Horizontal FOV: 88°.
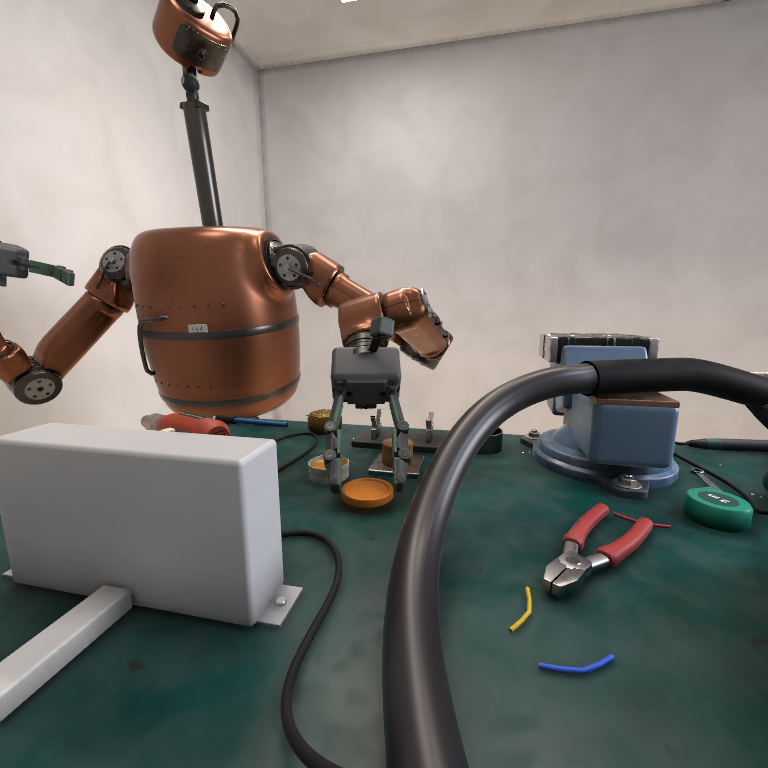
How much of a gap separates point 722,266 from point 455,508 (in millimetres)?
2961

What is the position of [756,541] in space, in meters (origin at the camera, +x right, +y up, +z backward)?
(0.362, -0.153, -0.383)

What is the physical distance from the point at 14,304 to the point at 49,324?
13.1 centimetres

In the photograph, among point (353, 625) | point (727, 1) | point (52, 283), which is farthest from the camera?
point (727, 1)

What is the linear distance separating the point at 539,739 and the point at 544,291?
2.797m

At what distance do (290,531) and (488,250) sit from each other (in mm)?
2682

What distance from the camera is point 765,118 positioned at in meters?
2.267

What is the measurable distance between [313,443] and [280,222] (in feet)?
9.119

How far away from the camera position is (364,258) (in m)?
2.909

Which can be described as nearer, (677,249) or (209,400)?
(209,400)

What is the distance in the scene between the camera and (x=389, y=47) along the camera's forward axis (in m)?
2.598

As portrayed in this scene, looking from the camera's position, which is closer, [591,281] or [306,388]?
[591,281]

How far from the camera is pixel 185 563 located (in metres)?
0.280

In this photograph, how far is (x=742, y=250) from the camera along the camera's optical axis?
240.2 cm

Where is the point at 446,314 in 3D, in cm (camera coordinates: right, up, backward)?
(45.2, 50.3, -285.2)

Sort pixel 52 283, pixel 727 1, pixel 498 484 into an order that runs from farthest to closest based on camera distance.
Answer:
pixel 727 1
pixel 52 283
pixel 498 484

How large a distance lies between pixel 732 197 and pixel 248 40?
315.8 centimetres

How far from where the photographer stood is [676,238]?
2.464 meters

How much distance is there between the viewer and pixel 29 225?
4.688ft

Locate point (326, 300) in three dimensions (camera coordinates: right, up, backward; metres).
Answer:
(-0.140, 0.204, -0.962)

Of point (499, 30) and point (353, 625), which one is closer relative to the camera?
point (353, 625)

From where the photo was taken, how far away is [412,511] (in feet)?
1.110

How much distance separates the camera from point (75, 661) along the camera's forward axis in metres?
0.253
